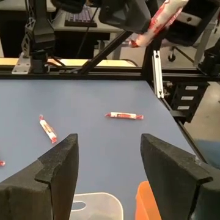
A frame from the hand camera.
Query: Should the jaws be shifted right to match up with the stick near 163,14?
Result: Yep
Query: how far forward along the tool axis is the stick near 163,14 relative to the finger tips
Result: Approximately 7.3cm
